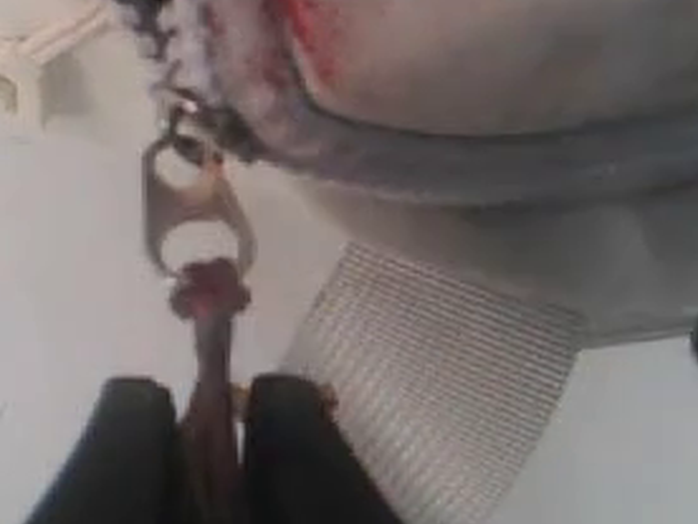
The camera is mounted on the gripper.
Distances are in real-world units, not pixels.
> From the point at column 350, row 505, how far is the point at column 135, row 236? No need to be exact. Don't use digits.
Seven inches.
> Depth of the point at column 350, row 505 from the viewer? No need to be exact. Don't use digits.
Four inches.
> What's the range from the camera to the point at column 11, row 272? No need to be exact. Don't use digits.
Ten inches.
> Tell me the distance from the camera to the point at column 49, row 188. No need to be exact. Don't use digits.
Ten inches.
